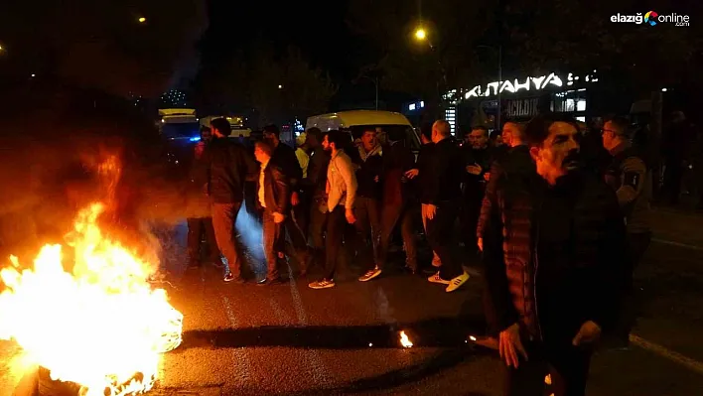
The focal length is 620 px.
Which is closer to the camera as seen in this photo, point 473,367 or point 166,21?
point 473,367

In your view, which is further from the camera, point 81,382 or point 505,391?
point 81,382

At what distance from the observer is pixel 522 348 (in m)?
2.83

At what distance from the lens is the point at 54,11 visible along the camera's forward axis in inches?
190

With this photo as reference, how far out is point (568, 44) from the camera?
42.0ft

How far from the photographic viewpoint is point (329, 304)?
255 inches

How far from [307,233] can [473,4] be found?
68.3 ft

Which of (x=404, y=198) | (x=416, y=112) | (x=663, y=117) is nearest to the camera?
(x=404, y=198)

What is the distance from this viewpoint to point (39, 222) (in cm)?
639

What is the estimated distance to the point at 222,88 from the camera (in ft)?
141

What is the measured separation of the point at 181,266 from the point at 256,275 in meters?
1.26

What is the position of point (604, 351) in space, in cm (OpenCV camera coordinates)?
(202, 123, 496)

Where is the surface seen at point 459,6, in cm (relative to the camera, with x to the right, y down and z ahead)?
(459, -816, 2647)

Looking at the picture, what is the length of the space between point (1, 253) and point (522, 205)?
6.35 m

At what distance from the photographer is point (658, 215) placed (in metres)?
12.2

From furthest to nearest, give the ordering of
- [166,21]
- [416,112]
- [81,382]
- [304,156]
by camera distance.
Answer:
[416,112] → [304,156] → [166,21] → [81,382]

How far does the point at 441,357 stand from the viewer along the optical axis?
4973mm

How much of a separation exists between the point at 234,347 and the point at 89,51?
2761 mm

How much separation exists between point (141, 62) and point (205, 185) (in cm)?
189

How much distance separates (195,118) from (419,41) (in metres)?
10.4

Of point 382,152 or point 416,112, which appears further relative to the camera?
point 416,112

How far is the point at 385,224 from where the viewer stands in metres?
7.43

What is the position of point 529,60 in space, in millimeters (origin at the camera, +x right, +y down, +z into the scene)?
(4097, -3172, 14289)
